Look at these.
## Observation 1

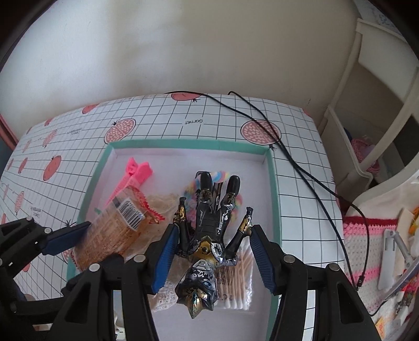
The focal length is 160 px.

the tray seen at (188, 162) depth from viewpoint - 21 cm
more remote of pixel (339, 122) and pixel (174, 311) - pixel (339, 122)
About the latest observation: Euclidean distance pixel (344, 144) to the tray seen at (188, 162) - 30 cm
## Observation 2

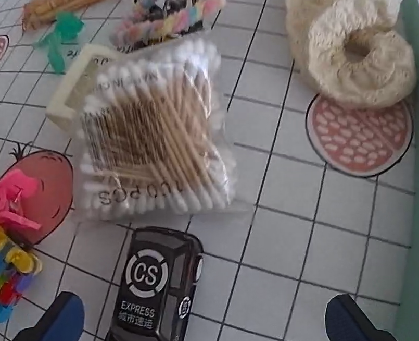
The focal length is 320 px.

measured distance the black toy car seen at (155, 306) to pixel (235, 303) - 4 cm
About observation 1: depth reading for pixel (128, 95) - 37 cm
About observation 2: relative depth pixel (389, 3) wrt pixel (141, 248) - 3 cm
